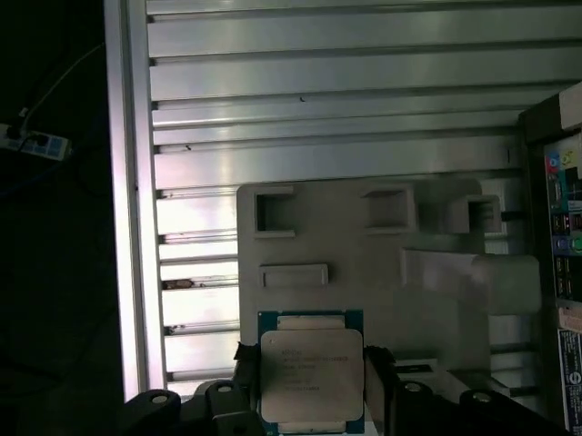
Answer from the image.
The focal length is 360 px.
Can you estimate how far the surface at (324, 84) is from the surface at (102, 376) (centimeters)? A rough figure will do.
116 cm
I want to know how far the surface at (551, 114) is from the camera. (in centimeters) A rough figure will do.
28 cm
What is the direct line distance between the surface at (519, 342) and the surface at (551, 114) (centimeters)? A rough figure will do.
20 cm
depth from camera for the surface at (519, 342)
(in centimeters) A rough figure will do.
32 cm
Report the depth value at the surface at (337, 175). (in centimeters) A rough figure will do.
32 cm
